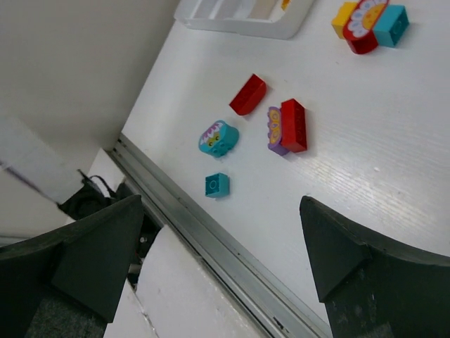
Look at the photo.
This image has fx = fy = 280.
Which direction, left or right, is a sideways-moving arm going if it passes over the small teal brick @ (392, 22) before the lego @ (252, 93)?
Answer:
Left
If the robot collected items in top-down order as shown in the photo, which of the lego @ (252, 93) or the small teal brick @ (392, 22) would be collected earlier?
Answer:
The small teal brick
Put a dot at the midpoint of the small teal brick @ (392, 22) and the lego @ (252, 93): is the small teal brick @ (392, 22) to the dot's right or left?
Answer:
Right
After a quarter turn clockwise of the image, which of the lego @ (252, 93) or the small teal brick @ (392, 22) lies closer to the right edge?
Answer:
The small teal brick
